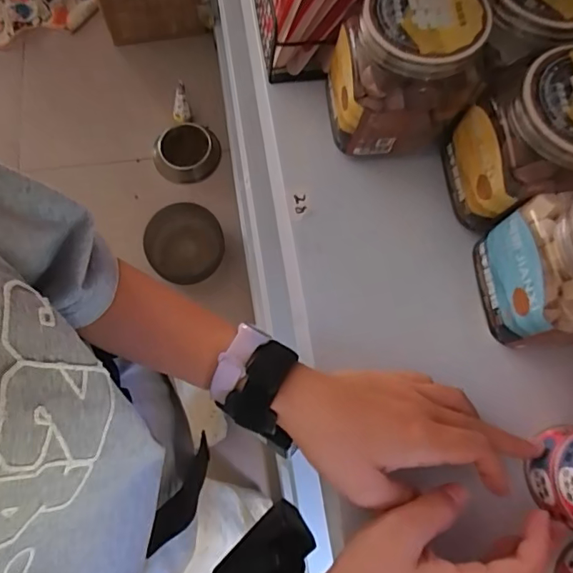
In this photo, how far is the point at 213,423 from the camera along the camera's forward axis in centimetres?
107.4

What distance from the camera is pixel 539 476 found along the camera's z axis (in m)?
0.359

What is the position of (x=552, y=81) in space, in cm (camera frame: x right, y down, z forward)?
(16.0, -12.9, 31.2)

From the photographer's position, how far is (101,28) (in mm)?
1353

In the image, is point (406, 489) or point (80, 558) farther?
point (406, 489)

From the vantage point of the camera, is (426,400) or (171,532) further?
(171,532)

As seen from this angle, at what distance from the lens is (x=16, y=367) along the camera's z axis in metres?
0.210

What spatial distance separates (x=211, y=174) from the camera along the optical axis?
4.389ft

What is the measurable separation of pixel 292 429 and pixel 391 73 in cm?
24.3

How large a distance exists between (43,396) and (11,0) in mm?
1614

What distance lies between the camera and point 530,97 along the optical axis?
311mm

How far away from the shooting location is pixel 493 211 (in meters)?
0.368

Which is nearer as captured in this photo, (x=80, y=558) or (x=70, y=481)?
(x=70, y=481)

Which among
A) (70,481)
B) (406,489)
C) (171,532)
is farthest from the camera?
(171,532)

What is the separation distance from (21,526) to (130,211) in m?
1.201

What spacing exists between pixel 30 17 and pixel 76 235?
4.768ft

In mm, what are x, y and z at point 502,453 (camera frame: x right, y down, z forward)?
(139, 107, 357)

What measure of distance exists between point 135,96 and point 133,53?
0.445 feet

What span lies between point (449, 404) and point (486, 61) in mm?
248

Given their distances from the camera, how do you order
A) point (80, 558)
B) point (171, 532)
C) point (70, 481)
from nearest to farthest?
1. point (70, 481)
2. point (80, 558)
3. point (171, 532)

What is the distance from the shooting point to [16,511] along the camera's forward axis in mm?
221

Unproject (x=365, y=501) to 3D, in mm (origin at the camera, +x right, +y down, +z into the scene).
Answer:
(42, 124, 309)

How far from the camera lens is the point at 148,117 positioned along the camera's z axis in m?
1.409
